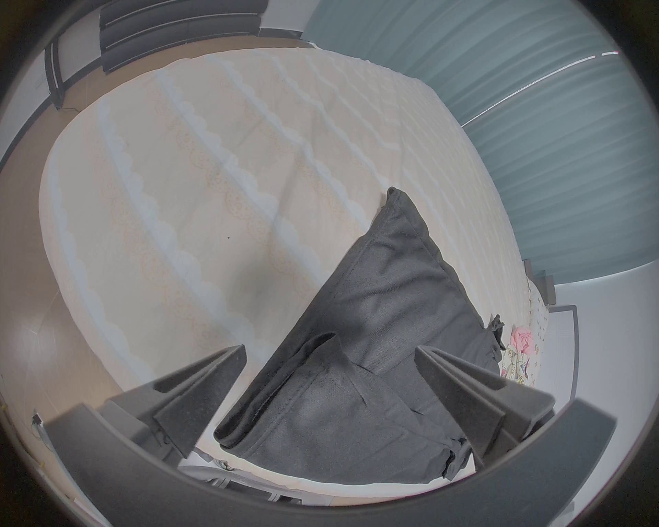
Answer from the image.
**Question:** Guess how far the point at column 251, row 200 is from the lens.
A. 0.233 meters
B. 0.407 meters
C. 0.134 meters
**Answer:** C

**Question:** What depth would a depth sensor at the camera report for the point at column 325, row 309?
A. 0.092 meters
B. 0.058 meters
C. 0.227 meters
D. 0.144 meters
**Answer:** D

**Question:** I'd like to know which is nearer the camera: the point at column 210, row 199 or the point at column 351, row 185.
A. the point at column 351, row 185
B. the point at column 210, row 199
**Answer:** B

**Question:** ok so the point at column 247, row 343 and the point at column 443, row 225, which one is further away from the camera in this shot
A. the point at column 247, row 343
B. the point at column 443, row 225
**Answer:** B

**Question:** Please report the distance between the lens and the point at column 287, row 212.
A. 0.088 meters
B. 0.248 meters
C. 0.148 meters
**Answer:** C

**Question:** What is the direct line distance between the point at column 210, row 199 and the point at column 351, row 185?
A. 0.142 meters
B. 0.084 meters
C. 0.050 meters
**Answer:** A

